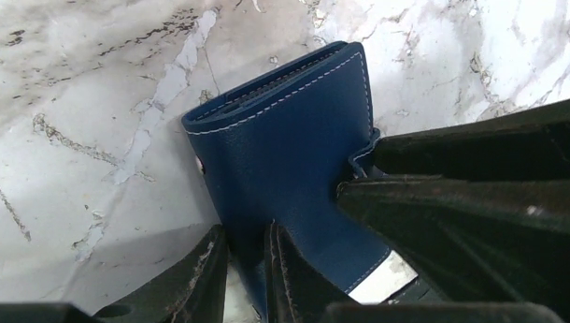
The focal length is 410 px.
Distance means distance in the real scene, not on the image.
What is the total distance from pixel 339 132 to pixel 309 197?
2.6 centimetres

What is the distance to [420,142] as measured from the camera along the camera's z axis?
153 millimetres

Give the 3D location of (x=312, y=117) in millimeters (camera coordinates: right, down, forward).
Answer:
(9, -15, 139)

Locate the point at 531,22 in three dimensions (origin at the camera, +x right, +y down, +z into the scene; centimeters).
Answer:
(14.9, -8.4, 25.5)

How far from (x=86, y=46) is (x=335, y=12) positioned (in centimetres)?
9.2

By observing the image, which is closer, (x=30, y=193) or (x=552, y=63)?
(x=30, y=193)

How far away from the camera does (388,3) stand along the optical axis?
17.4 centimetres

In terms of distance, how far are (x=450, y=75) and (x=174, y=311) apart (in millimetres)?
195

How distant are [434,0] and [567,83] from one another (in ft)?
0.63

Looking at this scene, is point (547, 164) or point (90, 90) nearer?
point (90, 90)

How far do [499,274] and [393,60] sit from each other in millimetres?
102

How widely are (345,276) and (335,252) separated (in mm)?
16

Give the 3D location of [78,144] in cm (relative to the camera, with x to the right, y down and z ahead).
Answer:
(-5.9, -0.5, 11.2)

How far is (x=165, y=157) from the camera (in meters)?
0.13

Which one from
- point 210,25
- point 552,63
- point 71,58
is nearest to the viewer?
point 71,58

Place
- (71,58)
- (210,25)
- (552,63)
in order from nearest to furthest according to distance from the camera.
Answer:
(71,58), (210,25), (552,63)

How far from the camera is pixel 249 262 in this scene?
0.479ft

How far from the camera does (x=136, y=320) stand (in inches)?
2.47

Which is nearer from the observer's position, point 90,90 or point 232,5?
point 90,90

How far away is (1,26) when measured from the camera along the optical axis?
0.09 meters

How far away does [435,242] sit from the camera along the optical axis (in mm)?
134

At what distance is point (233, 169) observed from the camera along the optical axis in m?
0.13

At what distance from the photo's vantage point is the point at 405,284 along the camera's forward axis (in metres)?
0.25
